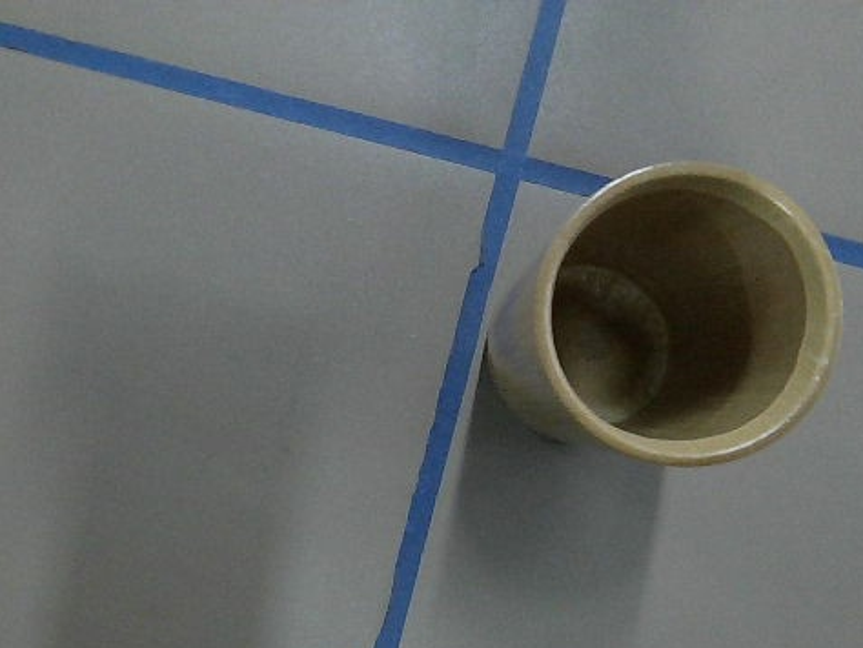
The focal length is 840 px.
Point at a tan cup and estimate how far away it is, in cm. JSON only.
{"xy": [670, 335], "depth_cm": 34.2}
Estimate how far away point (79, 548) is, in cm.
35.3
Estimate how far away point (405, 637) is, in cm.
35.7
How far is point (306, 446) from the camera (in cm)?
35.4
